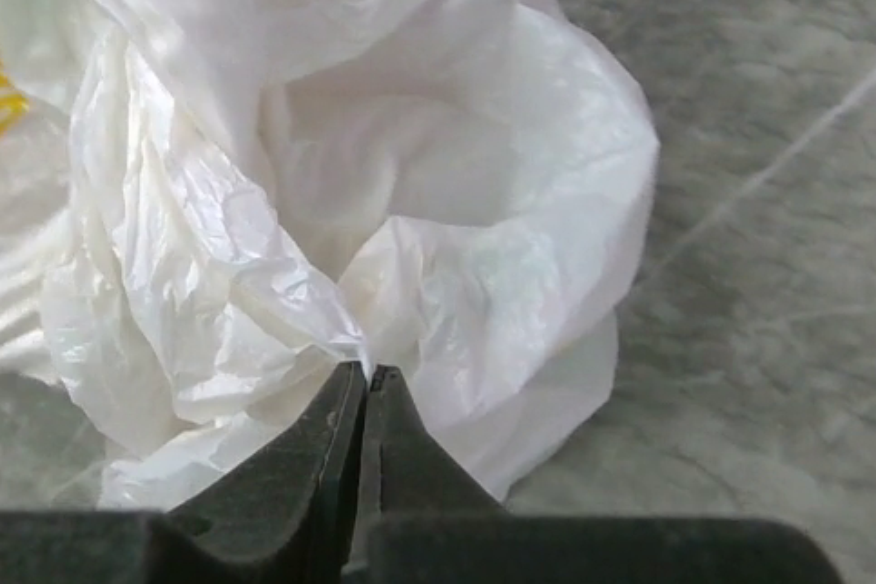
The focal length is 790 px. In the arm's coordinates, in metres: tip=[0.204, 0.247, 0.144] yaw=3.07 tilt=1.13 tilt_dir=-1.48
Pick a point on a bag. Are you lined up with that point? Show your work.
Bag: at (398, 213)
Where the gripper would land if it went straight down: (514, 420)
Error right in the picture ≈ -0.007 m
Error up in the picture ≈ 0.047 m
Picture right, in the arm's axes = (cos(yaw), sin(yaw)) = (cos(3.07), sin(3.07)) = (-0.997, 0.072)
Picture up, in the arm's axes = (-sin(yaw), cos(yaw)) = (-0.072, -0.997)
Move = error right · picture right + error up · picture up = -0.007 · (-0.997, 0.072) + 0.047 · (-0.072, -0.997) = (0.004, -0.047) m
Target = tip + move = (0.204, 0.247) + (0.004, -0.047) = (0.208, 0.200) m
Length of the move = √(0.004² + (-0.047)²) = 0.047 m
Lined up (within 0.02 m)? 0.047 ≥ 0.02, so no
